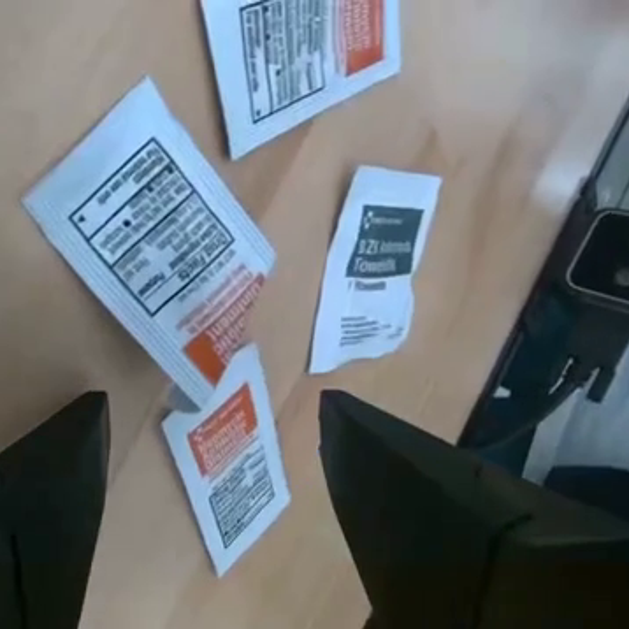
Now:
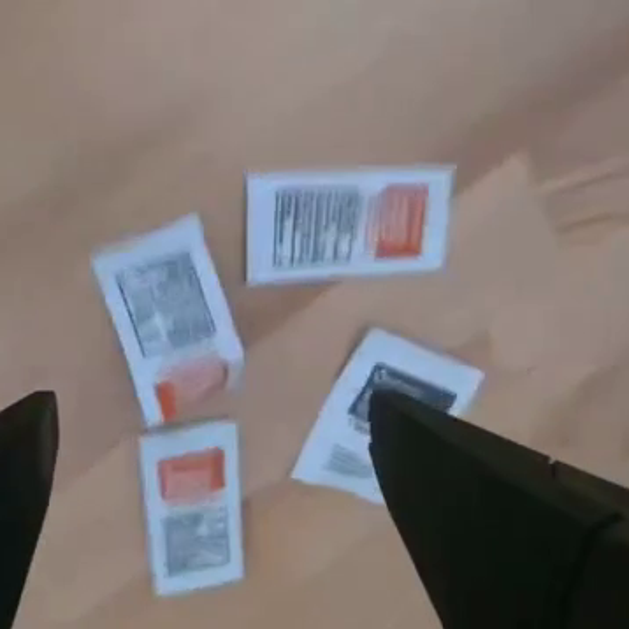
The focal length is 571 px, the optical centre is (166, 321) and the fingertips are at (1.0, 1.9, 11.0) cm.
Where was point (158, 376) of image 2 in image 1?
[183, 332]
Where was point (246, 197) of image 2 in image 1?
[205, 29]
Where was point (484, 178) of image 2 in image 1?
out of view
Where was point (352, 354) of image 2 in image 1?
[343, 204]
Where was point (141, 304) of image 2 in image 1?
[118, 245]
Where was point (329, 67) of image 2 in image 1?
out of view
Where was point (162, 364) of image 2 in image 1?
[182, 314]
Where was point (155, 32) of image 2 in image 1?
out of view
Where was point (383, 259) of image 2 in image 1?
[354, 75]
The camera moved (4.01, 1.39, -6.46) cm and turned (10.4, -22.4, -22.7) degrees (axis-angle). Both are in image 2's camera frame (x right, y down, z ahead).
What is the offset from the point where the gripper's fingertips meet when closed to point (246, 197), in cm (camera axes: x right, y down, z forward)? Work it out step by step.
Same point in image 1: (205, 29)
Lens distortion: small
Without the rotation = (205, 29) rotated by (-10.4, 22.4, 22.7) degrees = (534, 202)
Parallax in x = 534 - 246 = 288 px
Pixels from centre = 534 - 166 = 368 px
Depth = (focal length * move right - pixels from centre * move ahead) / parallax = (571 * 4.01 - 368 * (-6.46)) / 288 = (2289.71 - (-2377.28)) / 288 = 4666.99 / 288 = 16.2 cm
Right of the camera = (x - centre x) * depth / focal length = (246 - 166) * 16.2 / 571 = 2.3 cm
Down from the camera = (y - centre y) * depth / focal length = (197 - 321) * 16.2 / 571 = -3.5 cm
Offset = (right, down, depth) - fingertips = (2.3, -3.5, 16.2) - (1.0, 1.9, 11.0) = (1.3, -5.4, 5.2) cm
Between the fingers? no
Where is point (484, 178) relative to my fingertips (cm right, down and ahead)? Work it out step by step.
Same point in image 1: out of view, so can't triangulate
Depth by eye ~ 17.3 cm
Right of the camera = (x - centre x) * depth / focal length = (484 - 166) * 17.3 / 571 = 9.6 cm
Down from the camera = (y - centre y) * depth / focal length = (178 - 321) * 17.3 / 571 = -4.3 cm
Offset = (right, down, depth) - fingertips = (9.6, -4.3, 17.3) - (1.0, 1.9, 11.0) = (8.6, -6.2, 6.3) cm
Between the fingers? no
